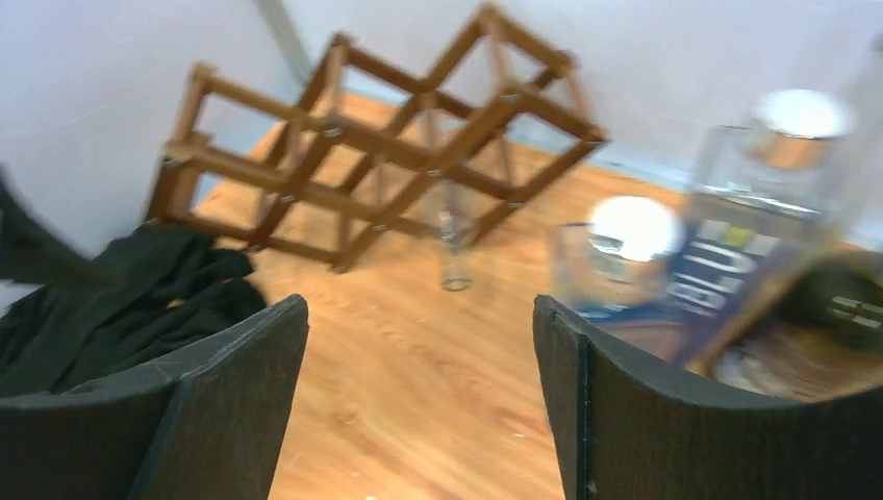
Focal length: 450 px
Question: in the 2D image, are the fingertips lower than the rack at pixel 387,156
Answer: yes

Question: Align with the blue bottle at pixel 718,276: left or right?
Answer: right

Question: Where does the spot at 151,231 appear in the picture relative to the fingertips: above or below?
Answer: above

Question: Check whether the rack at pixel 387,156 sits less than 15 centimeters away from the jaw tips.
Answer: no

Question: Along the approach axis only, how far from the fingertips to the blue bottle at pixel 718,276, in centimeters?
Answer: 8.5 centimeters

